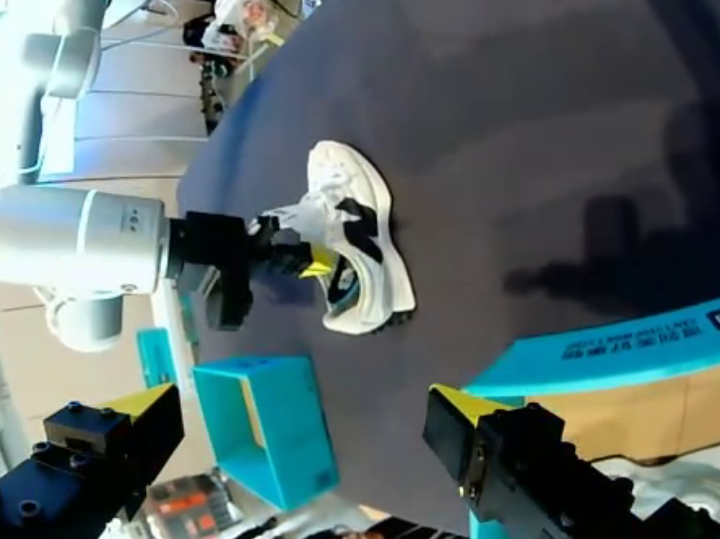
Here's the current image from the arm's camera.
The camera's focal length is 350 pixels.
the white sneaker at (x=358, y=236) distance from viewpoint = 435 millimetres
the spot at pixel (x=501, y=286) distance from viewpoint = 383 millimetres
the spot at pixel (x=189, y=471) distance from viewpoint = 2246 millimetres
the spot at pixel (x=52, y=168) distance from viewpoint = 1329 millimetres
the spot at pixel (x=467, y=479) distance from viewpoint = 81 millimetres
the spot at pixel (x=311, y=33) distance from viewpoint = 541 millimetres
